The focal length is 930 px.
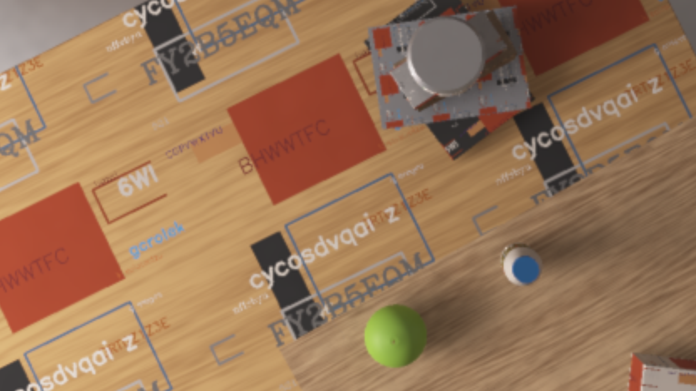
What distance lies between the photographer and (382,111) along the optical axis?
1.12m

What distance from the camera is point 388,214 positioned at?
1.17 metres

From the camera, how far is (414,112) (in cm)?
112.0

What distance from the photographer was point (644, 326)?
1.13 m

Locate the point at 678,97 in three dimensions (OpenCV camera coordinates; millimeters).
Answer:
(411, -121, 1121)

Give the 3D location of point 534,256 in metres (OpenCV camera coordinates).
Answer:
(0.215, 0.070, 1.056)

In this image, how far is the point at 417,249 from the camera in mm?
1162

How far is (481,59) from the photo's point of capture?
0.99 meters

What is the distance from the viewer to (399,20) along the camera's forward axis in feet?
3.72

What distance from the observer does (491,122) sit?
1124mm

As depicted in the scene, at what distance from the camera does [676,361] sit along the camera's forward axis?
1.10 m
